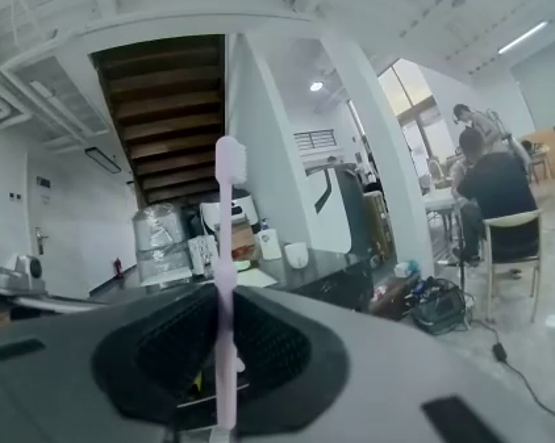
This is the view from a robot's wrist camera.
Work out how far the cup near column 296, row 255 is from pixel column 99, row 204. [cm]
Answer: 400.8 cm.
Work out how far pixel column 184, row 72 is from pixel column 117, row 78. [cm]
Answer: 65.9 cm.
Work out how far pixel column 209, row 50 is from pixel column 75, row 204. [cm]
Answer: 297.3 cm.
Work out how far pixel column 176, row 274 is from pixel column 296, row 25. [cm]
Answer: 240.1 cm.
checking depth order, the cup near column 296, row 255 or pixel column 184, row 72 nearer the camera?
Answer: The cup near column 296, row 255.
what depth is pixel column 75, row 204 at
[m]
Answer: 2.089 m.
